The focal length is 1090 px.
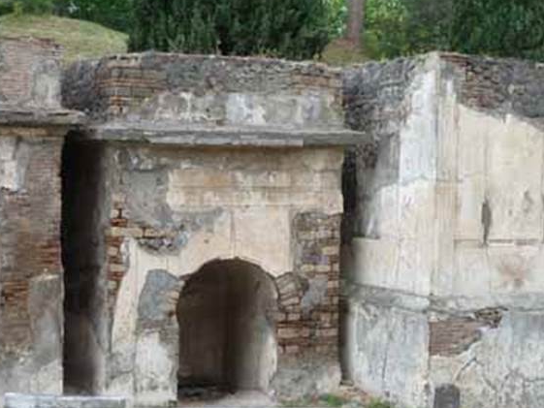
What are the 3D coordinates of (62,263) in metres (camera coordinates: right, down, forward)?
(-2.42, 0.68, 12.54)

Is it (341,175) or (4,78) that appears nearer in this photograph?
(4,78)

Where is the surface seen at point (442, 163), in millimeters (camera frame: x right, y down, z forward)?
(1787, -426, 11626)

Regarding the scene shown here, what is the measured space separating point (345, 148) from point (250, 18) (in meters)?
7.55

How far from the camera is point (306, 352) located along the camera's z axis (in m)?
12.3

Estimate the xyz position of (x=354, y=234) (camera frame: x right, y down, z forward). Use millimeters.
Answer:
(987, 362, 13224)

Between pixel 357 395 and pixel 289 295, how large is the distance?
140 cm

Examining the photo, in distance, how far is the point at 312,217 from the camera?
1231 cm

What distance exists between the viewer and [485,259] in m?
11.9

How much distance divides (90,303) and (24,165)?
6.18 ft

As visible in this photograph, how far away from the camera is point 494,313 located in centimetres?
1181

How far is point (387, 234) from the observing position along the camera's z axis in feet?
40.9

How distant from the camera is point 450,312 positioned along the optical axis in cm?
1156

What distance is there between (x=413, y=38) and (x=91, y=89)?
24381mm

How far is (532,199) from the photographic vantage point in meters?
12.1

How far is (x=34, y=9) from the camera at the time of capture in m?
34.6

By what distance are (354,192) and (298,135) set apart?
1623mm

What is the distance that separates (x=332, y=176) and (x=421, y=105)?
1.31m

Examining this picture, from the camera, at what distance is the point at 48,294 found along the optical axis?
1119 centimetres
